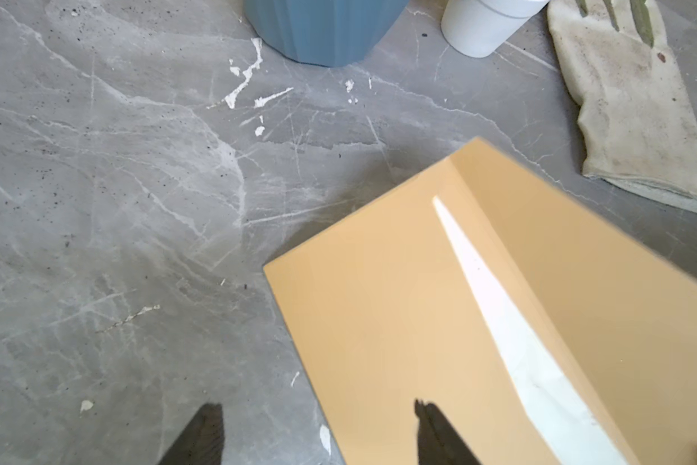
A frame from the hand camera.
Q1. How far does the hand have to reach forward to get level with the soiled cream glove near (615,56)? Tell me briefly.
A1. 285 millimetres in the pointing direction.

Q2. What is the full left/right, up/down, forward/back move of the jaws toward the white inner strip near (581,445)? Tell me briefly.
A2. 143 millimetres right, 107 millimetres down and 64 millimetres forward.

Q3. Which vertical way does the arm shift, in its camera's picture, to aim straight at the soiled cream glove? Tell me briefly.
A3. In the picture, up.

Q4. what's the side-to-side gap from the fingers to the soiled cream glove
Tell me briefly.
A4. Should be 262 millimetres right.

